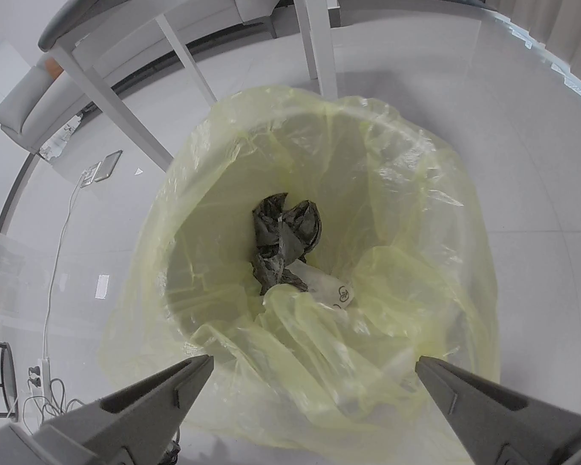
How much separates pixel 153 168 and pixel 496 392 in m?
0.824

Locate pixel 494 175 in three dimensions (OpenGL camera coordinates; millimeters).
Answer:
(425, 132, -347)

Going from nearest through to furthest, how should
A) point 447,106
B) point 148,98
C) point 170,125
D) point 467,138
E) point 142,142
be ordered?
point 142,142, point 467,138, point 447,106, point 170,125, point 148,98

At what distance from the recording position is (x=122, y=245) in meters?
0.544

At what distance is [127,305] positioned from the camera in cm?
45.7

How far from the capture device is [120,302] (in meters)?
0.468

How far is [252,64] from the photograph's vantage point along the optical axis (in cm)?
76.8

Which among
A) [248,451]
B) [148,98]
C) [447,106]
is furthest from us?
[148,98]

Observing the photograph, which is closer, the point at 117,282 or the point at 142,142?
the point at 142,142

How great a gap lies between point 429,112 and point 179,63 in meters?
1.360

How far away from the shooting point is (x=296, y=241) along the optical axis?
0.268m

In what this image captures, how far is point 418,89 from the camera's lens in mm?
499

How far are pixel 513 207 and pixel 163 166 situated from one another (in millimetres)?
707

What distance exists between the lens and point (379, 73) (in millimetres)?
563

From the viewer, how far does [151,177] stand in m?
0.622

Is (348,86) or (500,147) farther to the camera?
(348,86)

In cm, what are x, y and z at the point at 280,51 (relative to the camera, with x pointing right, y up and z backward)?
(-5.4, 73.4, -76.7)

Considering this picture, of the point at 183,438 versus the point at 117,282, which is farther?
the point at 117,282

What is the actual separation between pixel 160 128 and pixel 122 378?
2.642 ft

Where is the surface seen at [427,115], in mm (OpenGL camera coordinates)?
(327, 295, -451)

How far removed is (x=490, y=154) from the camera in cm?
36.8

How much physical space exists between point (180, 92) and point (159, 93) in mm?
192

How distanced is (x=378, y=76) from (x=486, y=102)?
324 millimetres
